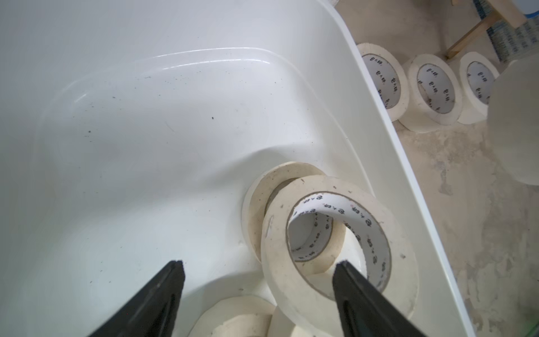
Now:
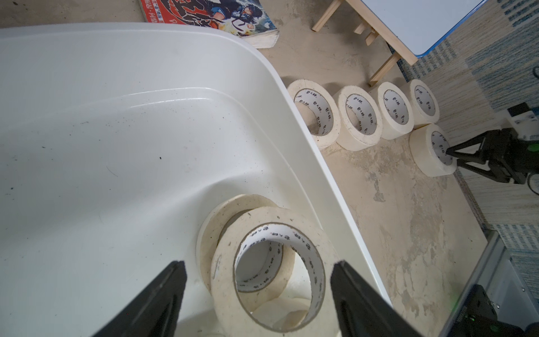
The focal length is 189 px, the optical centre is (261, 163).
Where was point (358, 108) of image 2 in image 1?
[430, 82]
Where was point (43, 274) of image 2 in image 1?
[112, 211]
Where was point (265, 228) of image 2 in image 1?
[319, 197]
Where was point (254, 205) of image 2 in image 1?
[306, 174]
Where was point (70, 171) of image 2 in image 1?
[135, 121]
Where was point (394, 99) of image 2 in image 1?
[480, 75]
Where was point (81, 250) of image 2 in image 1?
[142, 194]
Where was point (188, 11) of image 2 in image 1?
out of view
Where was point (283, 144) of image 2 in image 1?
[341, 113]
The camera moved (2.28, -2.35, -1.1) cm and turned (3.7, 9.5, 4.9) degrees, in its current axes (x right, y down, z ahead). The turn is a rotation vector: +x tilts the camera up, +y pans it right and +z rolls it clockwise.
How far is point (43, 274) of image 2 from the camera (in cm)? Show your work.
Match in image 1: (112, 211)
Lens distortion: small, but non-square pixels can throw off triangulation
Depth by eye ≈ 16.5 cm
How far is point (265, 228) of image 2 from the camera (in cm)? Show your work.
Match in image 1: (319, 197)
Lens distortion: small
With the camera's turn undone = (319, 197) rotated by (-3.7, -9.5, -4.9) degrees = (290, 205)
Disparity in x = 290 - 265 = 25 px
Pixels from centre = 290 - 261 = 29 px
Depth = (focal length · move right - pixels from centre · move ahead) / disparity = (189 · 2.28 - 29 · (-1.1)) / 25 = (430.92 - (-31.9)) / 25 = 462.82 / 25 = 18.5 cm
